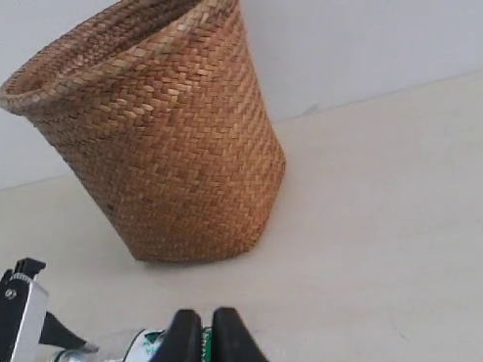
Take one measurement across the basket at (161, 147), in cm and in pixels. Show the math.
Actual size ≈ 21.5 cm
Edge pixels: (91, 197), (250, 56)
Apparent size = √((250 - 91)² + (197 - 56)²) = 213 px
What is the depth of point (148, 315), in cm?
51.0
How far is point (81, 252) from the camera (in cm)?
66.7
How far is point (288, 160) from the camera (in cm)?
61.5
